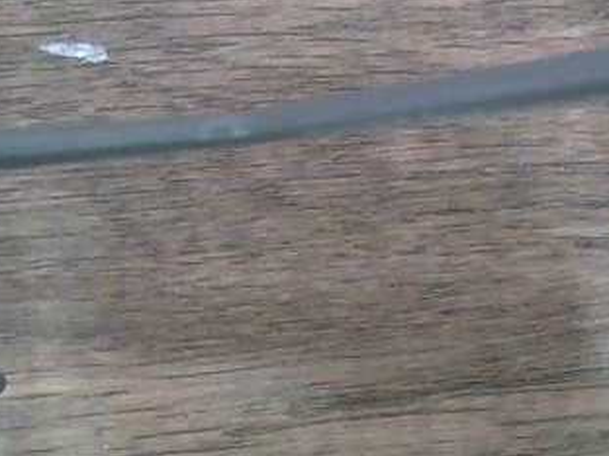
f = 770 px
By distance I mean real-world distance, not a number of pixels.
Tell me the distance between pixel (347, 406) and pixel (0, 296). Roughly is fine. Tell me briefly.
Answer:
The 3D distance between pixel (347, 406) and pixel (0, 296) comes to 0.06 metres.
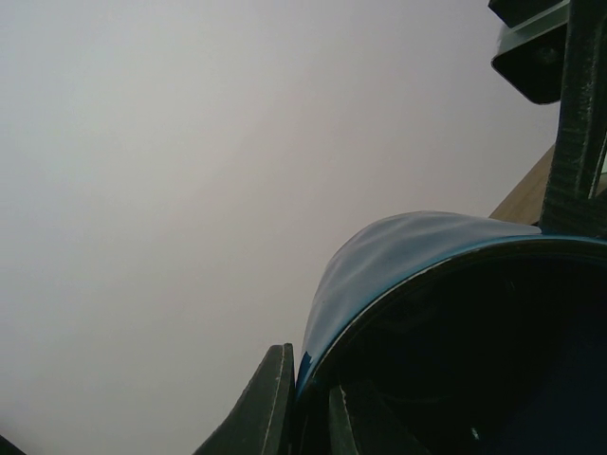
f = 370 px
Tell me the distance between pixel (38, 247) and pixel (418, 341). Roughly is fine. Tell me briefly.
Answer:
The 3D distance between pixel (38, 247) and pixel (418, 341) comes to 0.66 metres.
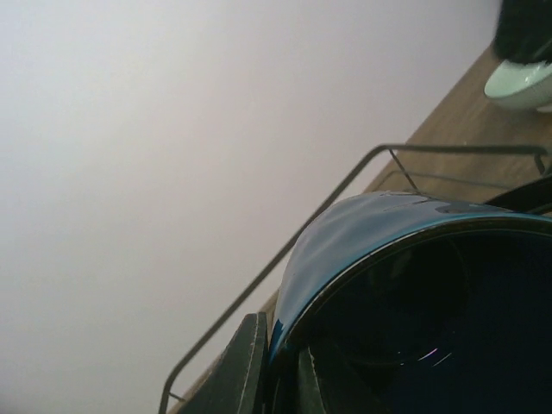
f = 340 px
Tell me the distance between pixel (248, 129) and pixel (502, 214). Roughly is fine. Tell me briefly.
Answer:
The 3D distance between pixel (248, 129) and pixel (502, 214) comes to 0.54 metres.
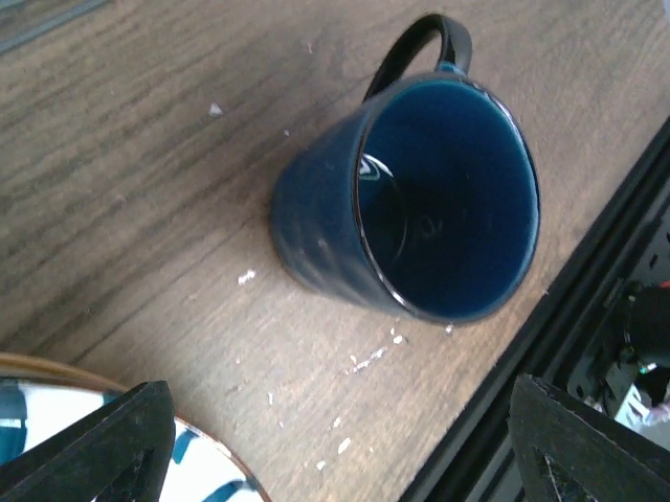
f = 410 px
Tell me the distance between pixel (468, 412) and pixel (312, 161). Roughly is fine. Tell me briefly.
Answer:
The 3D distance between pixel (468, 412) and pixel (312, 161) comes to 0.20 metres.
